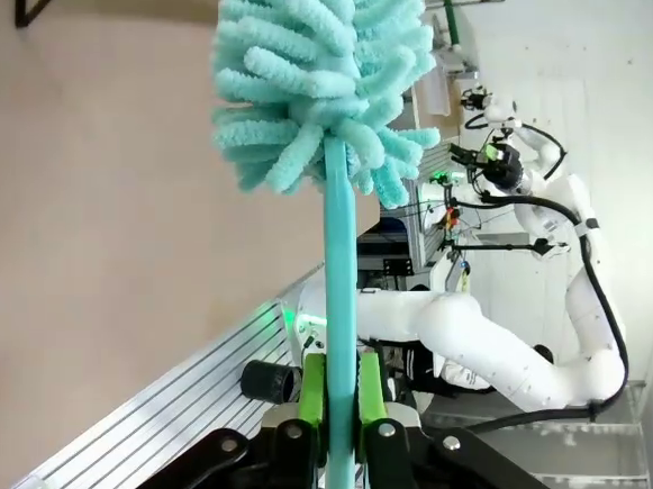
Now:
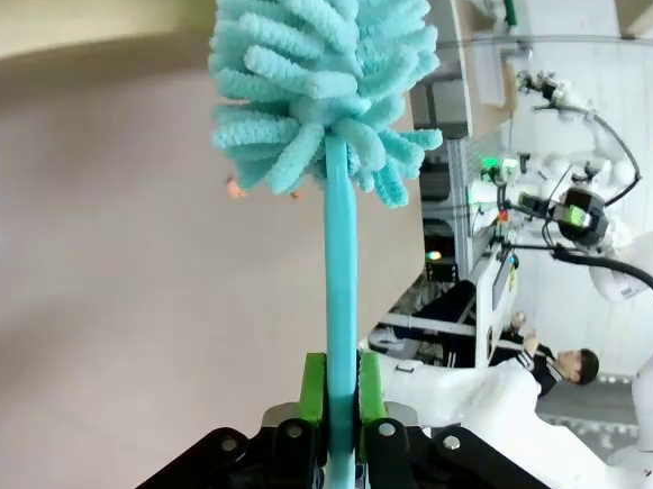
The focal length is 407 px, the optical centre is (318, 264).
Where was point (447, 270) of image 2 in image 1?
[402, 264]
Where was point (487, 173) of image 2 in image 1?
[436, 180]
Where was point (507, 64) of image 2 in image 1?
[454, 83]
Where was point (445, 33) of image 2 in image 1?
hidden
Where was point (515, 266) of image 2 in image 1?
[466, 272]
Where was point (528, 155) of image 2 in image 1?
[475, 167]
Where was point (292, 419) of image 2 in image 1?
on the gripper
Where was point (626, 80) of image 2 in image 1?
[567, 98]
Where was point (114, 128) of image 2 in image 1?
[192, 49]
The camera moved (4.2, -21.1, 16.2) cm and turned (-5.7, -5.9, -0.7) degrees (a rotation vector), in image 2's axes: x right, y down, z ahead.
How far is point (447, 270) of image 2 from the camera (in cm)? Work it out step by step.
In image 1: (402, 264)
Lens distortion: small
Without the rotation = (402, 264) rotated by (5.7, 5.9, 0.7) degrees = (448, 224)
Shift in y = 224 − 270 = -46 px
Pixels from centre = 224 − 264 = -40 px
Depth = (focal length × move down − pixels from centre × move ahead) / shift = (407 × (-21.1) − (-40) × 16.2) / (-46) = (-8587.7 − (-648)) / (-46) = -7939.7 / (-46) = 172.6 cm
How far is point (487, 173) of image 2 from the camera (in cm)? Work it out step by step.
In image 1: (436, 180)
Lens distortion: too large to triangulate
Depth ≈ 177.8 cm
